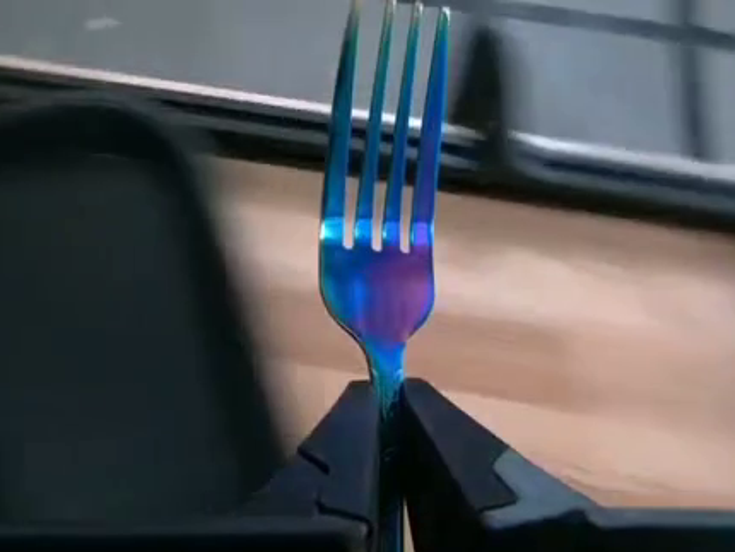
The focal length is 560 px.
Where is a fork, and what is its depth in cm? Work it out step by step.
Pixel: (376, 276)
Endpoints: (325, 303), (429, 309)
Apparent size = sqrt((429 - 325)^2 + (309 - 303)^2) = 104 px
Physical size ≈ 2.0 cm
Depth = focal length * physical size / apparent size = 560 * 2.0 / 104 = 10.8 cm
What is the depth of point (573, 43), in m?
1.388
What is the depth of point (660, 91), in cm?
133.4
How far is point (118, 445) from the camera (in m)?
0.212
